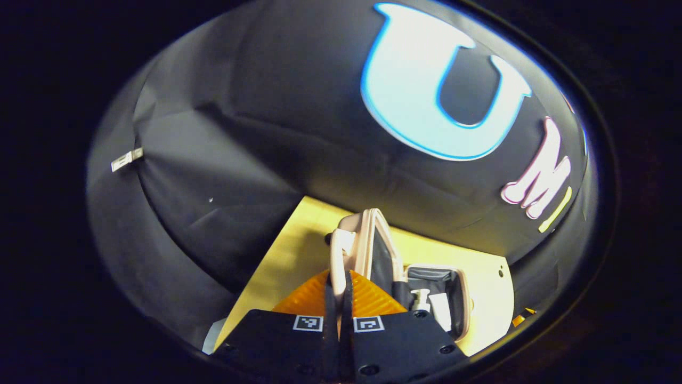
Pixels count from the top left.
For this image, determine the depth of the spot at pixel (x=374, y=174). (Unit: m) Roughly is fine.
0.36 meters.
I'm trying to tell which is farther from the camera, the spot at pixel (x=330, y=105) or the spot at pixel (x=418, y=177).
The spot at pixel (x=418, y=177).
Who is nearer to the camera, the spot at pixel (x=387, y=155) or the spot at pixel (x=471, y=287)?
The spot at pixel (x=387, y=155).
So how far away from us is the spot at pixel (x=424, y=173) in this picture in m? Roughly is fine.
0.33 meters.
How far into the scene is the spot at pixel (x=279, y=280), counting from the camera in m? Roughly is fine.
0.34 meters.
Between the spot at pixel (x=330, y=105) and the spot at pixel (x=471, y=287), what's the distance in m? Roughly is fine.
0.80 meters.
